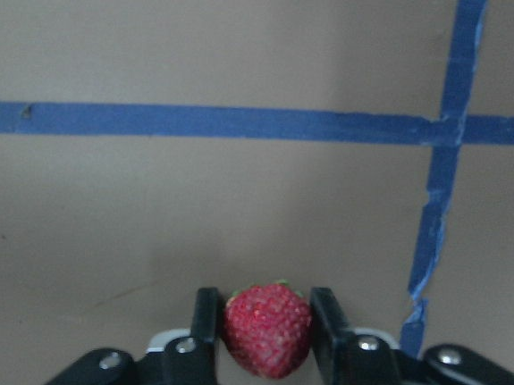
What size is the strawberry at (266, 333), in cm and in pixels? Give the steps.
True size: about 3.0 cm
Opposite edges: (264, 377), (269, 284)
Apparent size = sqrt((269 - 264)^2 + (377 - 284)^2) = 93 px
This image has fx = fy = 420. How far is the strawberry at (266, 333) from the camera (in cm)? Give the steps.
Depth = focal length * true size / apparent size = 420 * 3.0 / 93 = 13.5 cm
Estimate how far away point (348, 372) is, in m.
0.10
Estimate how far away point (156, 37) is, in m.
0.13
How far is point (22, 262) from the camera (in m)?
0.14
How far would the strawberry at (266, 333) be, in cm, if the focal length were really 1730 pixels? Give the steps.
Depth = focal length * true size / apparent size = 1730 * 3.0 / 93 = 55.8 cm
